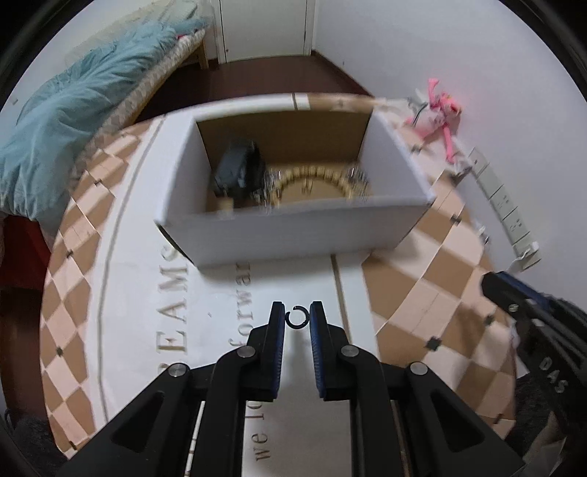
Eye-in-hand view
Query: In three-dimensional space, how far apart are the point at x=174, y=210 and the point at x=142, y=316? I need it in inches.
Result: about 4.0 in
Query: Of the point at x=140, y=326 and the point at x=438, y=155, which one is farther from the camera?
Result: the point at x=438, y=155
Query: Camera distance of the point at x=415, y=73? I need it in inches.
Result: about 26.2 in
